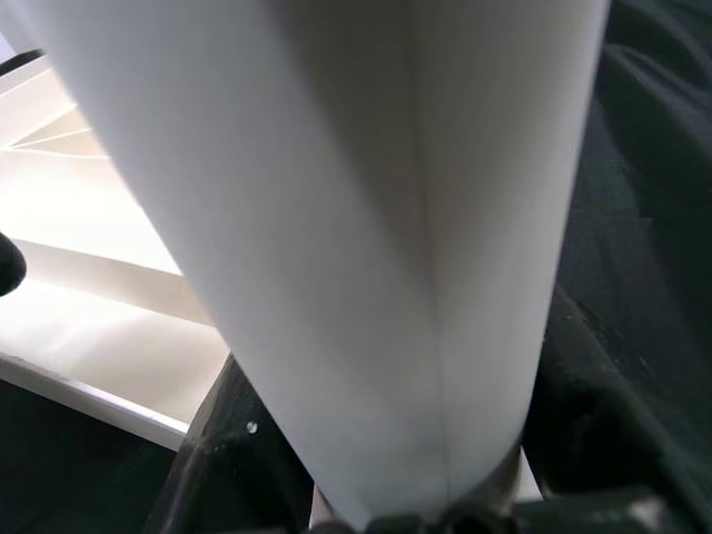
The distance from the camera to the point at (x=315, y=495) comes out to 3 inches.
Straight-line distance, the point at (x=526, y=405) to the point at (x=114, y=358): 8 inches.
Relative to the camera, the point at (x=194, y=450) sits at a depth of 2 inches.
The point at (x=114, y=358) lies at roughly 8 inches from the camera.
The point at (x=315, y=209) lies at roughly 2 inches from the camera.
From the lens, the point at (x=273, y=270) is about 2 inches away.
